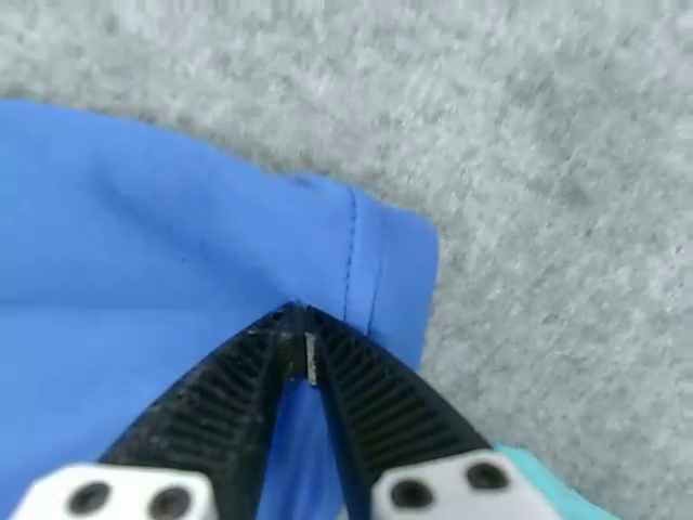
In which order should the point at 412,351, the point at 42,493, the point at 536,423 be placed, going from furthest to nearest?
the point at 536,423, the point at 412,351, the point at 42,493

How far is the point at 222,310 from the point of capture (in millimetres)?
123

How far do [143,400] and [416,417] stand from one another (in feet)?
0.23

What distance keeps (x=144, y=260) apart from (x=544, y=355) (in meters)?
0.12

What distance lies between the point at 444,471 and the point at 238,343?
0.05 meters

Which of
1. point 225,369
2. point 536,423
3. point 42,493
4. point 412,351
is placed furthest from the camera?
point 536,423

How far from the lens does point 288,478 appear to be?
5.17 inches

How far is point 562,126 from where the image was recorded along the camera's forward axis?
0.14 m

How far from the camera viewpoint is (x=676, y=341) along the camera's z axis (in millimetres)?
161

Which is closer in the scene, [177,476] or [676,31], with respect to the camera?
[177,476]

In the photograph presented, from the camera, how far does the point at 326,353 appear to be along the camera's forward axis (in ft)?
0.37

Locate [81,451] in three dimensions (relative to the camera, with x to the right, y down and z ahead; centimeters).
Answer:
(-6.2, 4.7, 11.8)

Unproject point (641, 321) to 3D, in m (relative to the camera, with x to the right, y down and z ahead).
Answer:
(0.095, 0.021, 0.157)

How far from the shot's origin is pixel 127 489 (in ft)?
0.24

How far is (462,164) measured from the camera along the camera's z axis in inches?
5.32

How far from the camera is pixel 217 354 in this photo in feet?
0.35

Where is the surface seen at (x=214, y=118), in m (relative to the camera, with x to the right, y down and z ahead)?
(-0.031, -0.033, 0.121)

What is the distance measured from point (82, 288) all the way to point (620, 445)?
170mm

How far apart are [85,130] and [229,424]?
0.07 metres

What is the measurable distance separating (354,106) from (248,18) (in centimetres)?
3.3

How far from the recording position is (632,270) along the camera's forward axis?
153 mm

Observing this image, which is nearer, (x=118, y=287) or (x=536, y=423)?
(x=118, y=287)

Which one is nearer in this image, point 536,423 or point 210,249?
point 210,249
